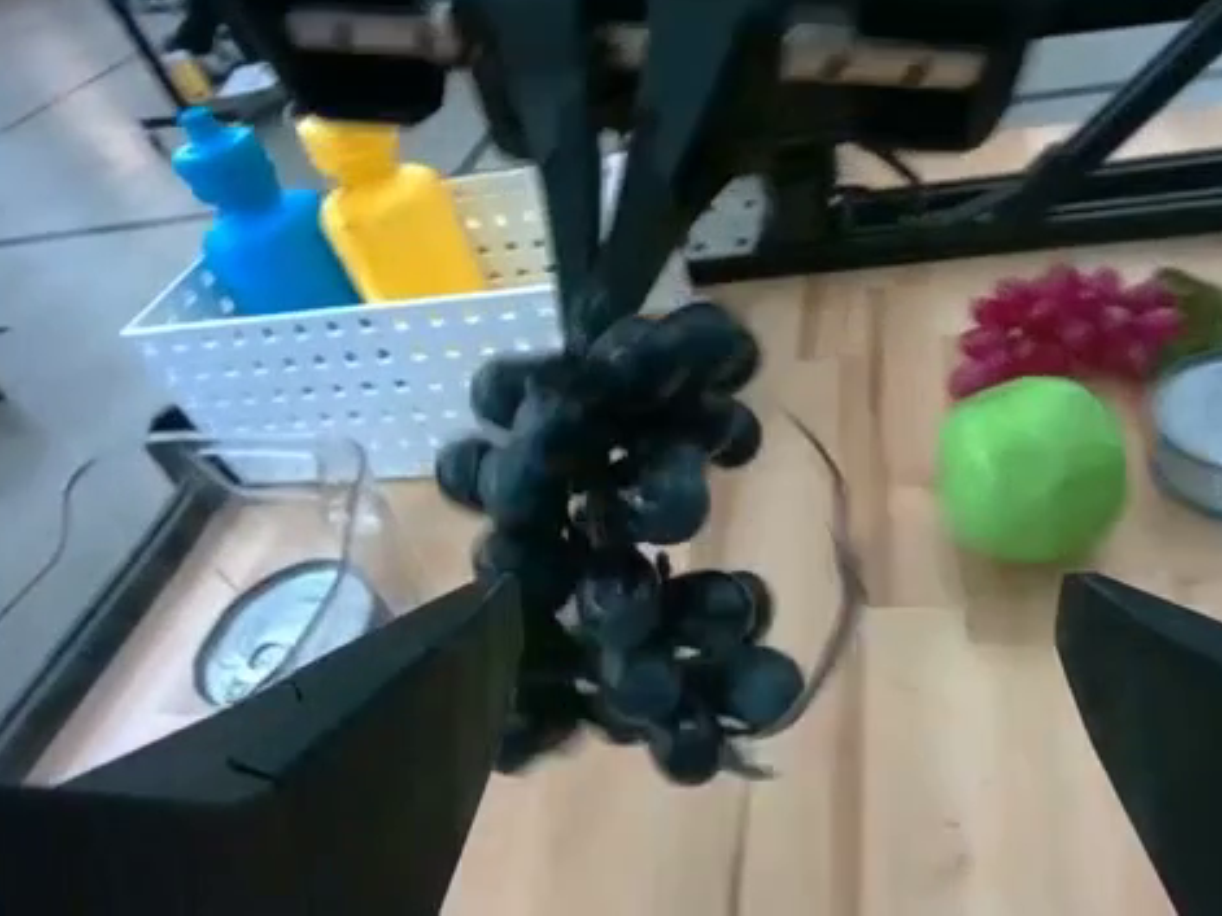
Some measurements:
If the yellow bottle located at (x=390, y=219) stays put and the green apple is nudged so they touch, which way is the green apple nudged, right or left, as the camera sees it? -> left
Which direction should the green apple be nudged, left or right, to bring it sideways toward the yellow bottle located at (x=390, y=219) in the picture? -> left
